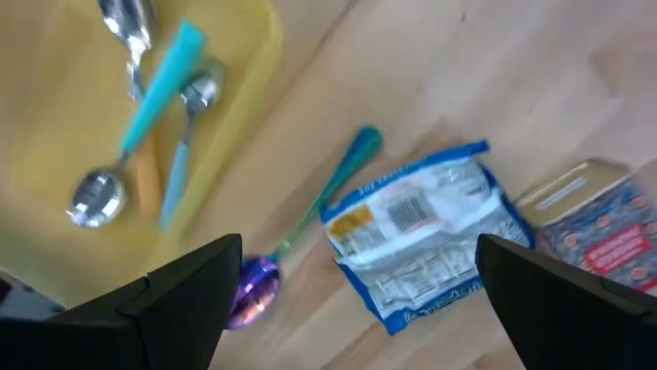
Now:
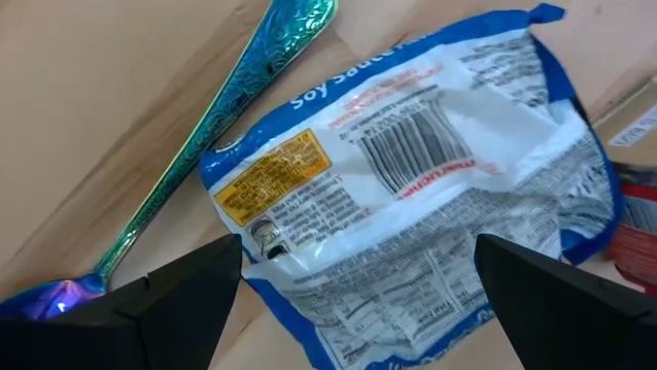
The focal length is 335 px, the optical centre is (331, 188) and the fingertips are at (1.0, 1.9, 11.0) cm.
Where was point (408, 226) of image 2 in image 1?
[407, 246]
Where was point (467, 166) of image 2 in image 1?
[436, 221]
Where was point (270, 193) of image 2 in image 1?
[348, 228]
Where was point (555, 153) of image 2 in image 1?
[480, 216]
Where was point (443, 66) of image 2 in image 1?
[424, 177]
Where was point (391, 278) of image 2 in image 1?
[402, 269]
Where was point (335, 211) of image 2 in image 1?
[376, 238]
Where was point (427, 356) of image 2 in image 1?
[423, 309]
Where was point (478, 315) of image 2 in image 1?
[451, 293]
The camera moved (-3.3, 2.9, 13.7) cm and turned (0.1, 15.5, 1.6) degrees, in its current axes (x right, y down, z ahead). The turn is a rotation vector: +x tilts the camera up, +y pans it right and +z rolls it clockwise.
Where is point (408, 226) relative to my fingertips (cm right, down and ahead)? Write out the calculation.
Same point in image 1: (407, 246)
Lens distortion: small
Without the rotation = (407, 246) rotated by (-0.1, -15.5, -1.6) degrees = (317, 244)
Parallax in x = 317 - 408 = -91 px
Pixels from centre = 317 - 331 = -14 px
Depth = (focal length · move right - pixels from centre · move ahead) / parallax = (335 · (-3.3) - (-14) · 13.7) / (-91) = (-1105.5 - (-191.8)) / (-91) = -913.7 / (-91) = 10.0 cm
Right of the camera = (x - centre x) · depth / focal length = (408 - 331) · 10.0 / 335 = 2.3 cm
Down from the camera = (y - centre y) · depth / focal length = (226 - 188) · 10.0 / 335 = 1.1 cm
Offset = (right, down, depth) - fingertips = (2.3, 1.1, 10.0) - (1.0, 1.9, 11.0) = (1.3, -0.8, -1.0) cm
Between the fingers? yes
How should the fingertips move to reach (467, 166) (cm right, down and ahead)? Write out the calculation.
Same point in image 1: (436, 221)
Lens distortion: small
Without the rotation = (436, 221) rotated by (-0.1, -15.5, -1.6) degrees = (343, 218)
Parallax in x = 343 - 467 = -124 px
Pixels from centre = 343 - 331 = 12 px
Depth = (focal length · move right - pixels from centre · move ahead) / parallax = (335 · (-3.3) - 12 · 13.7) / (-124) = (-1105.5 - 164.4) / (-124) = -1269.9 / (-124) = 10.2 cm
Right of the camera = (x - centre x) · depth / focal length = (467 - 331) · 10.2 / 335 = 4.1 cm
Down from the camera = (y - centre y) · depth / focal length = (166 - 188) · 10.2 / 335 = -0.7 cm
Offset = (right, down, depth) - fingertips = (4.1, -0.7, 10.2) - (1.0, 1.9, 11.0) = (3.1, -2.6, -0.8) cm
Between the fingers? no
